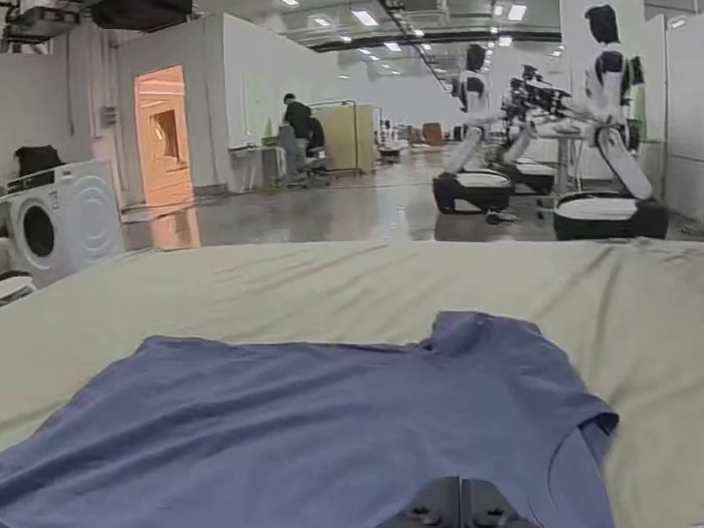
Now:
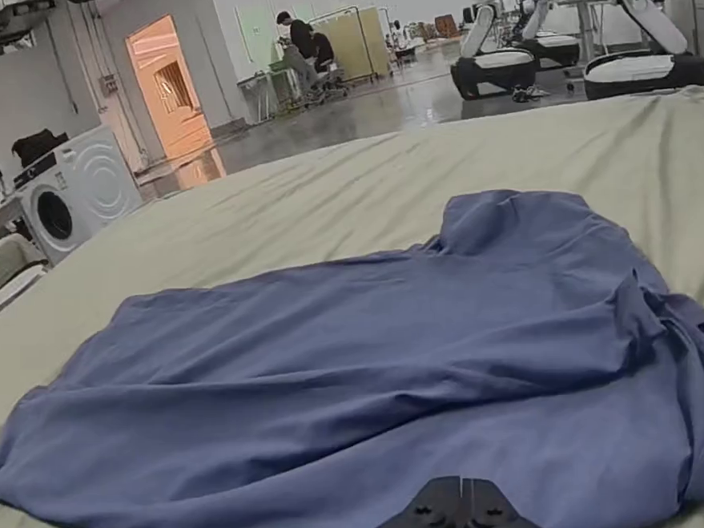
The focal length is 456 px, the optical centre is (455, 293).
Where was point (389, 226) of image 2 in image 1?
[388, 323]
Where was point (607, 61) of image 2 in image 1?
[577, 198]
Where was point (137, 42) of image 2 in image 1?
[144, 83]
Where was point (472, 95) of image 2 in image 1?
[448, 210]
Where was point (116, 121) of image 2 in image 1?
[108, 154]
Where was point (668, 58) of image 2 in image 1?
[633, 202]
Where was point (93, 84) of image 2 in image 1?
[94, 111]
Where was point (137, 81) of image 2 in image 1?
[135, 120]
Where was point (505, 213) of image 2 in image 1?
[481, 330]
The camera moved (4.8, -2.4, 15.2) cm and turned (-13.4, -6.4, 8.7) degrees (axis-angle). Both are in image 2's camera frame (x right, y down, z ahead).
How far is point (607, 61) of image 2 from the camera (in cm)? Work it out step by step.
Same point in image 1: (577, 198)
Lens distortion: too large to triangulate
Estimated depth ≈ 232.3 cm
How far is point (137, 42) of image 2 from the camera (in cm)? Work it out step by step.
Same point in image 1: (144, 83)
Lens distortion: too large to triangulate
Estimated depth ≈ 593.9 cm
